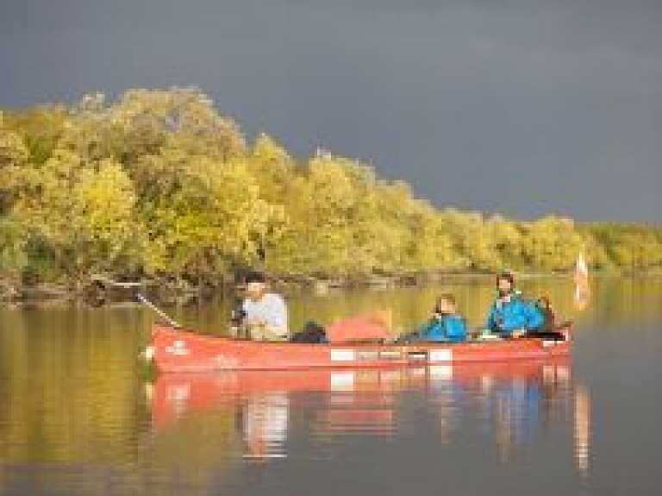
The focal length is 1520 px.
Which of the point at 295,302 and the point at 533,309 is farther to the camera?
the point at 295,302

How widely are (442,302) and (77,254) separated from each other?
33903 millimetres

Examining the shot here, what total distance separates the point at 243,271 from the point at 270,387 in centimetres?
5027

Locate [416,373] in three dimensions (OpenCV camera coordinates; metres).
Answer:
(1.75, 2.57, 30.98)

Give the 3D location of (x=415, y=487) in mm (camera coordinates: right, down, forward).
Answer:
(973, 2775, 17562)

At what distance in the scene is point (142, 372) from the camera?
29.6m

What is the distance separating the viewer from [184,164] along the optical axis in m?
69.2

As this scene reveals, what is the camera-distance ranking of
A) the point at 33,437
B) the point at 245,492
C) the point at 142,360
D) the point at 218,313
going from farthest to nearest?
the point at 218,313 > the point at 142,360 > the point at 33,437 > the point at 245,492

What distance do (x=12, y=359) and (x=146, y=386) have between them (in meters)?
6.29

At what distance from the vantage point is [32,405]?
80.7 ft

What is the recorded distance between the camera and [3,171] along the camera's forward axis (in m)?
66.8

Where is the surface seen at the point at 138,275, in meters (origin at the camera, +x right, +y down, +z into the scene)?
(-8.57, 1.23, 67.44)

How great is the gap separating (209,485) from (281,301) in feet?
44.2

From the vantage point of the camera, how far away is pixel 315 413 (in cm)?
2395

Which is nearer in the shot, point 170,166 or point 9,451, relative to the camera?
point 9,451

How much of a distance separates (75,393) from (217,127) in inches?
1853

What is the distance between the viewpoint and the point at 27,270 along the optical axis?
207 ft

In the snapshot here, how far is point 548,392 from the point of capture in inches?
1101

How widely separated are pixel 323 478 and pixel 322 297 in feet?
192

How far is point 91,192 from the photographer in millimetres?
65500

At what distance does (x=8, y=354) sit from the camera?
34.8 meters

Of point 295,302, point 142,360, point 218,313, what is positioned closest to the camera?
point 142,360
